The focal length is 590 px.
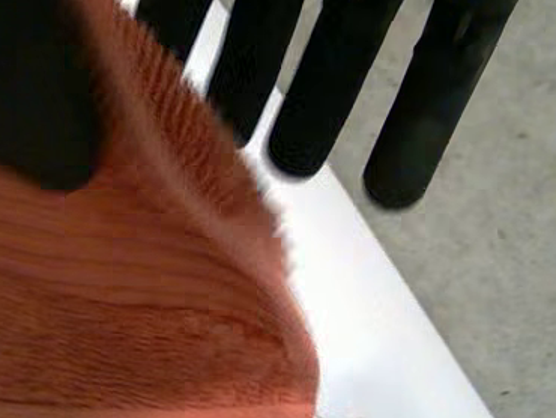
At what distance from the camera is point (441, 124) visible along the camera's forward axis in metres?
0.130

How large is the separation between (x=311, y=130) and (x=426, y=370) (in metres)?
0.302

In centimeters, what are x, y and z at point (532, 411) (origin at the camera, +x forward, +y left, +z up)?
(48.3, -19.5, -15.7)

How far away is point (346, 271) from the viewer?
0.382 meters

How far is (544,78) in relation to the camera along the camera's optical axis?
0.483m

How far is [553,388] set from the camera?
0.478 m

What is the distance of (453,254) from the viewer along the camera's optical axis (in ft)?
1.666

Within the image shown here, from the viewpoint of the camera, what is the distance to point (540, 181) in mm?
484

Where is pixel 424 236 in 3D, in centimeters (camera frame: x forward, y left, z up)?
(51.6, -12.1, -2.3)

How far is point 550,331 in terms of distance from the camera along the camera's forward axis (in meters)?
0.480

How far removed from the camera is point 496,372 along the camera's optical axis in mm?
493

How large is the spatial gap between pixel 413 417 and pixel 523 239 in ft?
0.727

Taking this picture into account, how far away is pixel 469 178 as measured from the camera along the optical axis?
1.652 ft

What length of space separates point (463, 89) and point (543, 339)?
1.341 feet

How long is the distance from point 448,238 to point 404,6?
0.201 m

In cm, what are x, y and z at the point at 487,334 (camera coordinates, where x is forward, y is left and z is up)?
(49.6, -16.6, -10.0)
